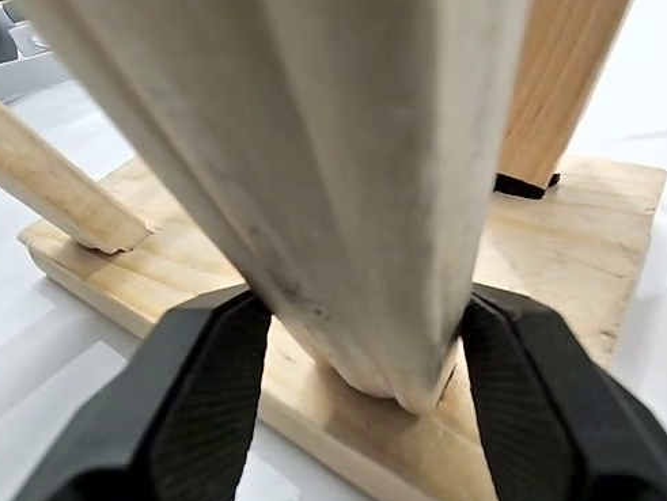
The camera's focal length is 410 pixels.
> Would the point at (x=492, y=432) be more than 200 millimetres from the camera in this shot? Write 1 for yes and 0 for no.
0
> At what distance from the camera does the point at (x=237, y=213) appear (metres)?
About 0.058 metres from the camera.
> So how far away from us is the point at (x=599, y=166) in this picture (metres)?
Roughly 0.159 metres.
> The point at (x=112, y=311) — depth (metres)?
Roughly 0.171 metres.
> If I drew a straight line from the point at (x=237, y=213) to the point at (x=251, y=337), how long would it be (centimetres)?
Somewhere around 3.3 centimetres.
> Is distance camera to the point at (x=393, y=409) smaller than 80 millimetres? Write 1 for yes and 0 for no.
0
